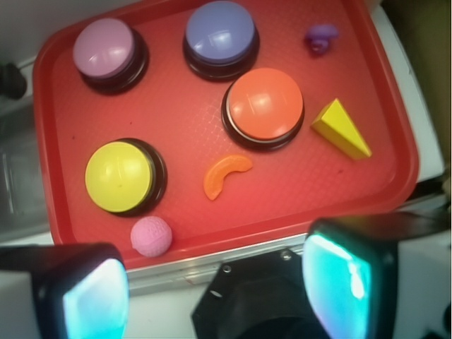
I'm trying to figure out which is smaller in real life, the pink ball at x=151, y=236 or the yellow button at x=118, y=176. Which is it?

pink ball

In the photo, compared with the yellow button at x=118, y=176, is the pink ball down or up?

down

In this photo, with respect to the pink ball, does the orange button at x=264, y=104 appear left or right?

right

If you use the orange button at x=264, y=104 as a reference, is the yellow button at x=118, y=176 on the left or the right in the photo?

left

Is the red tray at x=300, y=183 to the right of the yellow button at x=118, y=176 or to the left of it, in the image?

right

